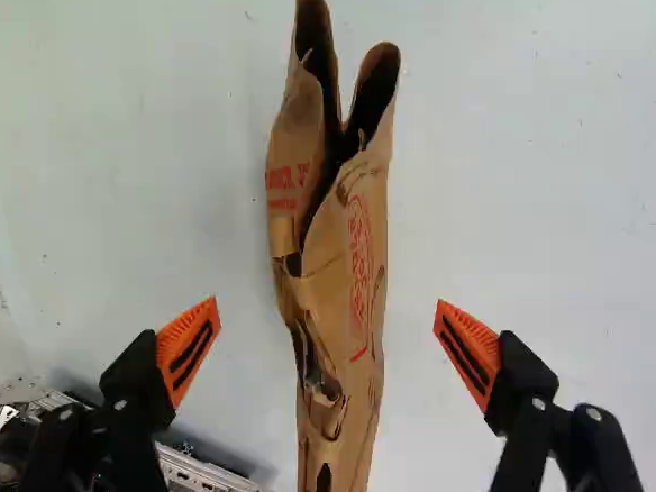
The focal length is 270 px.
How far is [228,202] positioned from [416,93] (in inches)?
13.10

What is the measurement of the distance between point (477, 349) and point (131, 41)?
53.1cm

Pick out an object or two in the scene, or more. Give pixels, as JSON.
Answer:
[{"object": "bag", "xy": [342, 306]}]

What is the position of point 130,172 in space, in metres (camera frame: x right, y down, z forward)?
(-0.303, -0.113, 0.407)

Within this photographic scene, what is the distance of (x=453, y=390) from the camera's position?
0.56 m

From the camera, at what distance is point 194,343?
0.14 metres

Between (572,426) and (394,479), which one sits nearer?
(572,426)

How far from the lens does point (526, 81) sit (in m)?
0.41

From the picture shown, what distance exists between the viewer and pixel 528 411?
10.0 cm

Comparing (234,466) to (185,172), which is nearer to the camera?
(185,172)

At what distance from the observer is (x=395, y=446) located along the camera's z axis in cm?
59.5

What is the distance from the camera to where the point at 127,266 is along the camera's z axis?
0.45m

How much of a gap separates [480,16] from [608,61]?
0.23 metres

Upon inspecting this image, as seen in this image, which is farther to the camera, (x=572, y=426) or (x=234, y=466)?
(x=234, y=466)

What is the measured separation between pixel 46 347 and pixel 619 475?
74.1 centimetres

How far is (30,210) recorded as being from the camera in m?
0.41

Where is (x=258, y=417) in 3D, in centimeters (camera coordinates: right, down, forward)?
(-14.3, 35.3, 54.6)

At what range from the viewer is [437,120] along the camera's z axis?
414 mm
